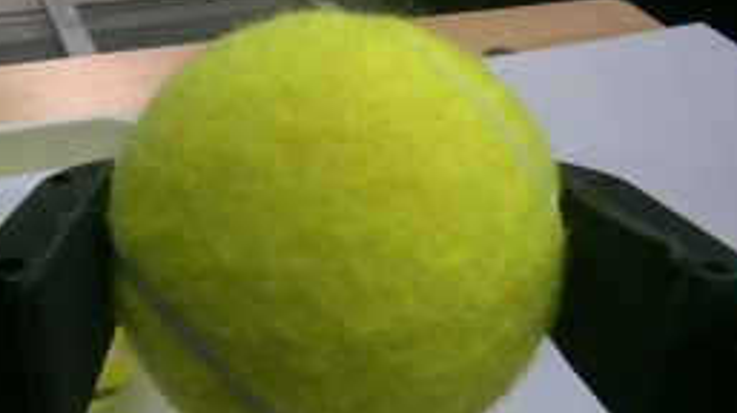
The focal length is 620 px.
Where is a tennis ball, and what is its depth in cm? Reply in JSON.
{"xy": [334, 219], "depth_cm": 7.7}
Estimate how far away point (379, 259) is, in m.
0.08
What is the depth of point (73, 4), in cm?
176.9
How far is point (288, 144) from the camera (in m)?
0.08
